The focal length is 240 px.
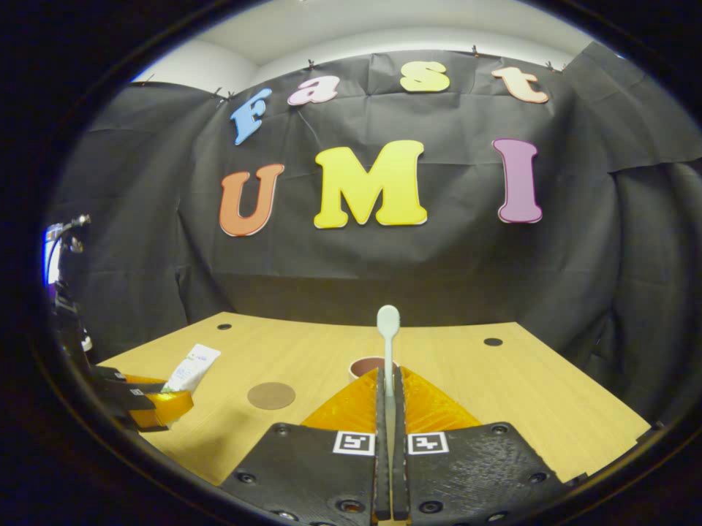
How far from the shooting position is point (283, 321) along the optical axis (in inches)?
30.29

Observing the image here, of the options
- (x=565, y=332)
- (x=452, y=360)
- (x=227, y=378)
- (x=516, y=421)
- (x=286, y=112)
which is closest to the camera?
(x=516, y=421)

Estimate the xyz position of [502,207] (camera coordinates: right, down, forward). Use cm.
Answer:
(43.2, -19.0, 56.1)

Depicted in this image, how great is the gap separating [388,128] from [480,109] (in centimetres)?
35.3

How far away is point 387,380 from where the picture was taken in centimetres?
12.3

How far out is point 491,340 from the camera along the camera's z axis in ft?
1.718

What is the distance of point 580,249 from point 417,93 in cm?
87.7

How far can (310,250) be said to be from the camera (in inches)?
29.83

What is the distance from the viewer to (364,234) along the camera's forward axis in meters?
0.715

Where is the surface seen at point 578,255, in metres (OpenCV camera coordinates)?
(0.722, -0.037, 0.487)

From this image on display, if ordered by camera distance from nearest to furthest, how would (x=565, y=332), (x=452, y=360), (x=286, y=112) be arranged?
(x=452, y=360) < (x=565, y=332) < (x=286, y=112)

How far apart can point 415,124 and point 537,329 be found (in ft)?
2.973

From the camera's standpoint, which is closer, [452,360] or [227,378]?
[227,378]

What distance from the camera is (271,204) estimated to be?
78.3 centimetres

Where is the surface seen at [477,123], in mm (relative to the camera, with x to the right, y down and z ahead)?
(396, -551, 578)

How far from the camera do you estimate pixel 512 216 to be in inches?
21.79

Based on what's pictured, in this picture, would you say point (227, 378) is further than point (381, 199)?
No

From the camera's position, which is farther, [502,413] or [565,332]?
[565,332]

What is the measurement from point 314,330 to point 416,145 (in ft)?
2.438

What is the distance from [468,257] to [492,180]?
0.283 m

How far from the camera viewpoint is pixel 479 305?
2.115 ft

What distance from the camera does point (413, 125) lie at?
2.153 feet

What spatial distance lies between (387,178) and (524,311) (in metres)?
0.669
